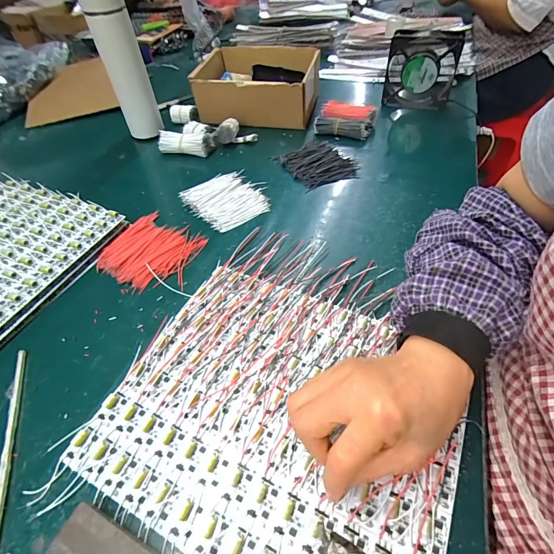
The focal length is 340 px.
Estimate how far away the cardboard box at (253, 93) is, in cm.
65.7
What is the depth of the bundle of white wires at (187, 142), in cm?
59.9
